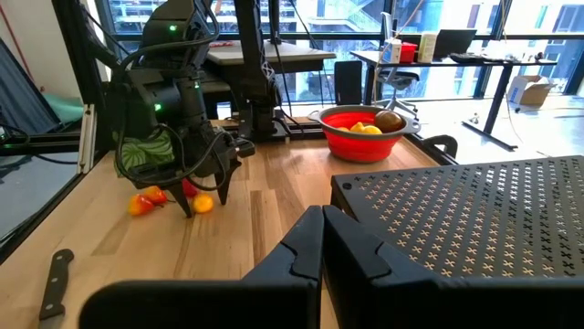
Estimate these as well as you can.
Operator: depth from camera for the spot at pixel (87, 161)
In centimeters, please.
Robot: About 61 cm
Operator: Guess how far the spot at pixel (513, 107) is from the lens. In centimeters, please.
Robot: About 425 cm
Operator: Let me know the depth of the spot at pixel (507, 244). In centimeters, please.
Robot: About 22 cm
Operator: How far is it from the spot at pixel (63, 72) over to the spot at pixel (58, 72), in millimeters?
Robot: About 45 mm
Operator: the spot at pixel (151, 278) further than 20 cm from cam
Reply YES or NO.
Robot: YES
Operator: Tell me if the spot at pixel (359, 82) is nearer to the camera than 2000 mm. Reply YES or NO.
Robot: NO
